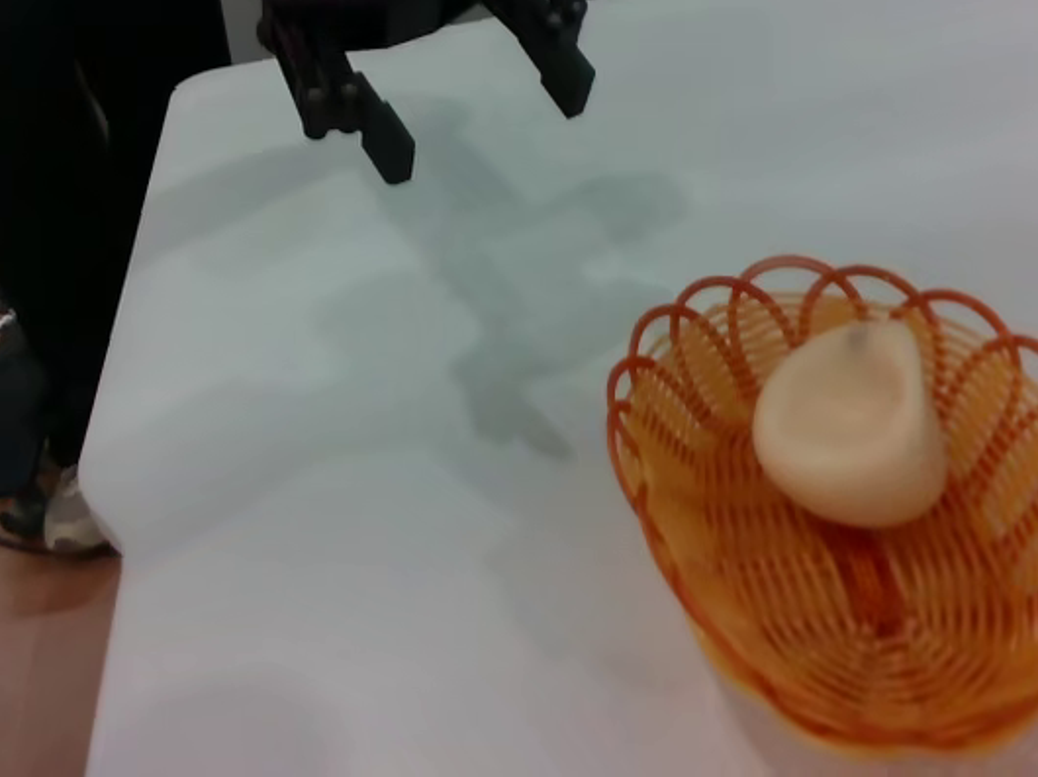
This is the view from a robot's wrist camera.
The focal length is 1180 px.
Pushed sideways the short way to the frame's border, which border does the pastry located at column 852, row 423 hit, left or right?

Right.

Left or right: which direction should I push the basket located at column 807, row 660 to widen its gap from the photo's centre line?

Right.

